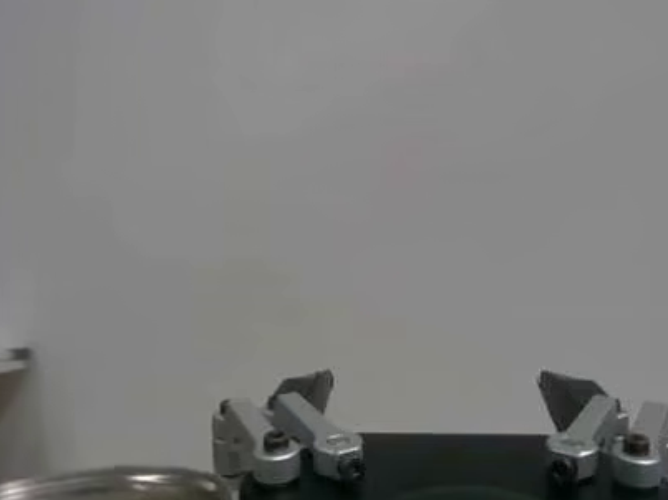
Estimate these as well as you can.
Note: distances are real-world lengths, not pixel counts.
Please give distance of the point at (547, 163) from the point at (236, 80).

40.0 cm

Which is farther away in this picture, the point at (297, 204) or the point at (77, 462)?

the point at (77, 462)

Length of the straight line joining the point at (9, 91) and the point at (90, 141)?

24.6 cm

Which is at less depth: the point at (90, 141) or the point at (236, 80)?

the point at (236, 80)

Depth of the point at (547, 163) from the viewer?

45.4 cm

How far apart are the point at (29, 325) and the point at (297, 204) in real space, point to point?

59.5 cm

